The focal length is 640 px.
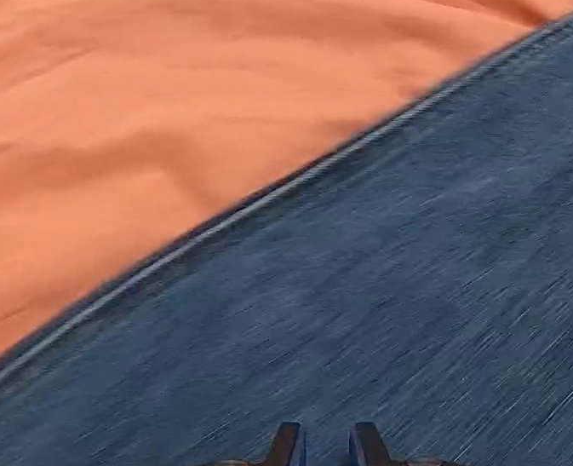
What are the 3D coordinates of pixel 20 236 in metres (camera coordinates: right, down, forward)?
(-0.099, 0.000, 0.223)

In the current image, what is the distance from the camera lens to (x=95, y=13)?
31.5 cm

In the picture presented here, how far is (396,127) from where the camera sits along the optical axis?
23.2 centimetres

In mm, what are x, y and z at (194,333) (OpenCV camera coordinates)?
(-28, 30, 191)

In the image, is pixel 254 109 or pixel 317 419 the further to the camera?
pixel 254 109

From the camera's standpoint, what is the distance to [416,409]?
6.44 inches

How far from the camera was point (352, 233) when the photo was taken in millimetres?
206

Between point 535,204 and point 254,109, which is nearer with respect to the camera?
point 535,204

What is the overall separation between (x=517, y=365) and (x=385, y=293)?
4.5 cm

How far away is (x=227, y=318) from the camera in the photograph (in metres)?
0.193

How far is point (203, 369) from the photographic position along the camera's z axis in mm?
182

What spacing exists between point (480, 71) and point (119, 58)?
0.527 ft

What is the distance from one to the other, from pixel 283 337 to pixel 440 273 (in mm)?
52

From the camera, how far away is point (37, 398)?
0.599 ft

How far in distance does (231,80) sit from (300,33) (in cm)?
4.1

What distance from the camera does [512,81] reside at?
0.789ft

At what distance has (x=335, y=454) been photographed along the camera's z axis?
156mm

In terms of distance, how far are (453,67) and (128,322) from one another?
15.8 cm

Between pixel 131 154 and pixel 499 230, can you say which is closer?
pixel 499 230

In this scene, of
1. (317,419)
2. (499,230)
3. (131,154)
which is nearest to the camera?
(317,419)

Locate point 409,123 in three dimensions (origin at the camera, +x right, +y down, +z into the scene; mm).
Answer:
(45, -41, 233)

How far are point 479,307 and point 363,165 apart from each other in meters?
0.069

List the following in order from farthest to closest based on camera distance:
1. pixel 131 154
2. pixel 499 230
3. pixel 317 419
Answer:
pixel 131 154 → pixel 499 230 → pixel 317 419
